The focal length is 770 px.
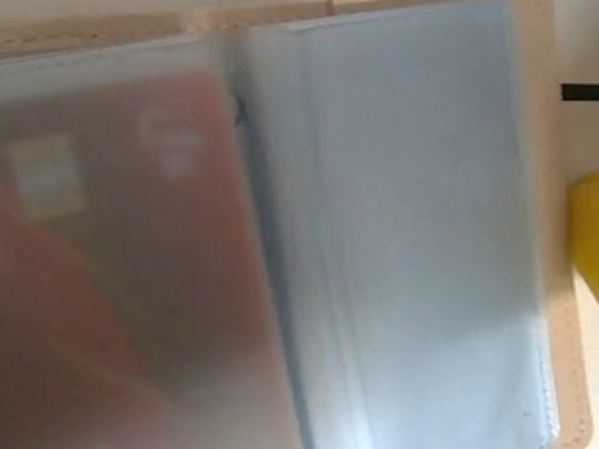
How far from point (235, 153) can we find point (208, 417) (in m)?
0.041

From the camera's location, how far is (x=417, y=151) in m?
0.141

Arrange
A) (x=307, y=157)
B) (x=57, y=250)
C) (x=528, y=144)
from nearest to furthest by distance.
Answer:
(x=57, y=250) < (x=307, y=157) < (x=528, y=144)

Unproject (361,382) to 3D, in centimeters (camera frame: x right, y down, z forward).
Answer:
(1.1, 2.8, 13.5)

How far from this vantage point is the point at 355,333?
13.4cm

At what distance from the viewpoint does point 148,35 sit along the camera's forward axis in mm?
118

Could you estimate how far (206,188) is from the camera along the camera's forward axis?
4.65 inches

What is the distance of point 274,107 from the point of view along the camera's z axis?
0.409 feet

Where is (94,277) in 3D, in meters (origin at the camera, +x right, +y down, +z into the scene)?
(-0.029, 0.008, 0.109)

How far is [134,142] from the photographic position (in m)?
0.112

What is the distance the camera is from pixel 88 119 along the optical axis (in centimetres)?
10.9

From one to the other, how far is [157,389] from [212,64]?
50mm

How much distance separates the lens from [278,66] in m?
0.125

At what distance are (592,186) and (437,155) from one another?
0.040 meters

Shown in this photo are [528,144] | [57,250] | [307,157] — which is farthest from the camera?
[528,144]

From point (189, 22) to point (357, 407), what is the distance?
7.1 centimetres

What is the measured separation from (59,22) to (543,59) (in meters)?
0.105

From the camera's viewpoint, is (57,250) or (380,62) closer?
(57,250)

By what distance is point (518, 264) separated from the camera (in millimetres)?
158

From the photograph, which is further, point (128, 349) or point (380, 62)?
point (380, 62)

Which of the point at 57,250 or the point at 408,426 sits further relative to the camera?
the point at 408,426

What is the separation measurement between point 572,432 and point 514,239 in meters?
0.052

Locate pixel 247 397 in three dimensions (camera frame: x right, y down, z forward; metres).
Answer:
(-0.008, 0.028, 0.123)
